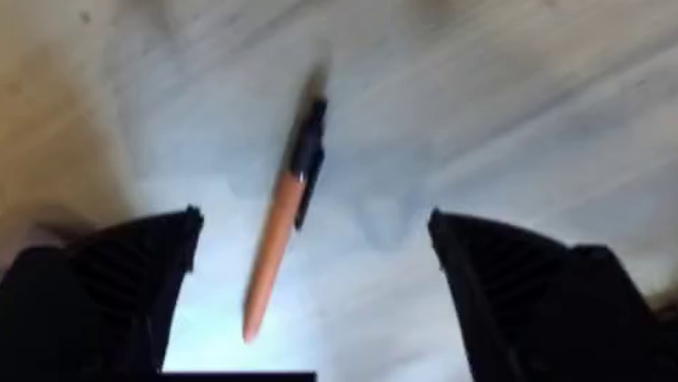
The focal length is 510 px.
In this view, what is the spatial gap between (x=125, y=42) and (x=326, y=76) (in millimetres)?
82

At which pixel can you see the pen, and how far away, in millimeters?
(281, 218), 237 millimeters

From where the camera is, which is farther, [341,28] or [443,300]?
[443,300]

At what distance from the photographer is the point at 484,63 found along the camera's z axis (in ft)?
0.720

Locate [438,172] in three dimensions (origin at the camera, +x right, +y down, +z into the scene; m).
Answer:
(0.047, -0.009, 0.246)

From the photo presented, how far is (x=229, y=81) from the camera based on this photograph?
21.2 cm

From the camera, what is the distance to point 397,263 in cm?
27.3

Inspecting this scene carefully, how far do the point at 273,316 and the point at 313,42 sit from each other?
0.155 metres

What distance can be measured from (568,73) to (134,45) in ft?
0.597

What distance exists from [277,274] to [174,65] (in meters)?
0.120

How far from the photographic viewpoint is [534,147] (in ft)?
0.798

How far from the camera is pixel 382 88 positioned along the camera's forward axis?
0.724 feet

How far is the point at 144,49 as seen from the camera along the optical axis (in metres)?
0.201

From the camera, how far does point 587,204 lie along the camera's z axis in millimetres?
264

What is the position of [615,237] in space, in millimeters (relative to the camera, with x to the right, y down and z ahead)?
(144, 24, 276)

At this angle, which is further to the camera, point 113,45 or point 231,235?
point 231,235

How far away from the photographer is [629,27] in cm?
21.9

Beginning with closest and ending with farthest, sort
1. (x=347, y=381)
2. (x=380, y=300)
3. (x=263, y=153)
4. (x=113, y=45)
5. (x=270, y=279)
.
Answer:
(x=113, y=45), (x=263, y=153), (x=270, y=279), (x=380, y=300), (x=347, y=381)
